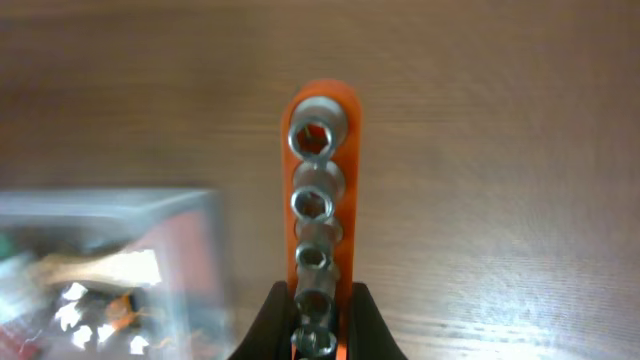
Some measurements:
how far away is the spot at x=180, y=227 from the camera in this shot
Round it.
About 27 centimeters

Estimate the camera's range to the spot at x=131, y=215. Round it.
About 27 centimeters

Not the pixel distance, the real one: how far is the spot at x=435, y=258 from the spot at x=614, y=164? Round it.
About 13 centimeters

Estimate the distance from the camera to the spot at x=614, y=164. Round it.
About 21 centimeters

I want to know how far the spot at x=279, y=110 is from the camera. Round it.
About 23 centimeters

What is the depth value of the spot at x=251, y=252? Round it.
About 26 centimeters

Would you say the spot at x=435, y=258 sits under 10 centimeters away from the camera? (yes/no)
No

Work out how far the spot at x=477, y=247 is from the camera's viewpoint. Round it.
About 23 centimeters

